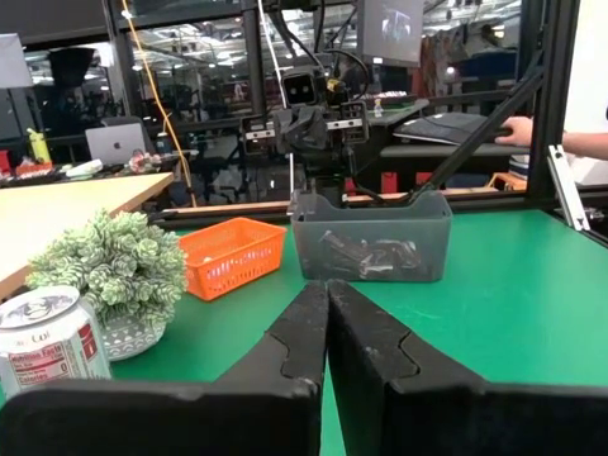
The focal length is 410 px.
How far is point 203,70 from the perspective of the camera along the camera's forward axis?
3286 millimetres

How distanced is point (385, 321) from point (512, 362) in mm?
340

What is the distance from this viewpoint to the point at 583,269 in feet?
1.695

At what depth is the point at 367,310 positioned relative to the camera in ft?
0.284

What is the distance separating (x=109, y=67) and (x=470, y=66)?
2845 millimetres

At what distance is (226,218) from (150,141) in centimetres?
181.6

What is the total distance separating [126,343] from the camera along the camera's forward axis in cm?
37.9

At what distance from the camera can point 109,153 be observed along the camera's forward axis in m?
2.279

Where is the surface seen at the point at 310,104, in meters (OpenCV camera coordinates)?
(0.009, -0.175, 0.585)

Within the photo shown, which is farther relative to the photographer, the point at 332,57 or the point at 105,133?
the point at 105,133

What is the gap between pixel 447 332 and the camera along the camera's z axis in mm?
411

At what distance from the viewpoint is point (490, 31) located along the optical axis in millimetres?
3304

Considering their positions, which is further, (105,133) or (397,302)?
(105,133)

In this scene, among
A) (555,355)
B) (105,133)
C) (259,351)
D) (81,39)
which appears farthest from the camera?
(81,39)

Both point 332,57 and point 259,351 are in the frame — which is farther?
point 332,57

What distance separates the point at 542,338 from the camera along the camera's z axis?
391 millimetres

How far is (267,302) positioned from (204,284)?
0.080 meters

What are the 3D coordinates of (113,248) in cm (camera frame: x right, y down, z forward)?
(-17.5, 1.9, 36.2)

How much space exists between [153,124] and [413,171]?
2189 millimetres

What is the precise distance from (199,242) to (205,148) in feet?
9.865

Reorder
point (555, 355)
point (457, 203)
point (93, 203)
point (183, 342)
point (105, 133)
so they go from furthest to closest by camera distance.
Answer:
point (105, 133) > point (93, 203) > point (457, 203) > point (183, 342) > point (555, 355)

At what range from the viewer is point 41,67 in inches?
114.05

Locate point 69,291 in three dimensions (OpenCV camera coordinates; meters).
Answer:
(-0.163, 0.044, 0.271)
